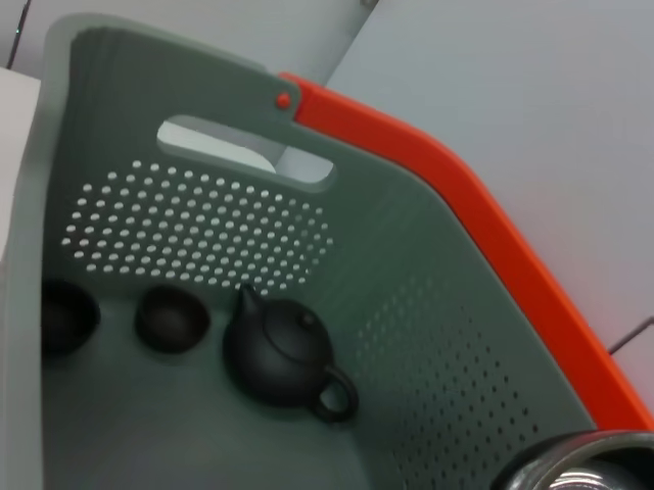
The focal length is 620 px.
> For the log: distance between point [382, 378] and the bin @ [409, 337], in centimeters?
Around 3.8 cm, point to point.
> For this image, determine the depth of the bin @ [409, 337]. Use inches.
Close to 16.1 in.
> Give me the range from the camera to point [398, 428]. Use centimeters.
40.6 cm or so.
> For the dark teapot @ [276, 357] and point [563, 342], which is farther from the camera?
The dark teapot @ [276, 357] is the more distant one.
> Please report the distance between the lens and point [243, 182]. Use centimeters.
Roughly 36.6 cm from the viewpoint.
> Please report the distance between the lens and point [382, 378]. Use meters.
0.427 m, roughly.
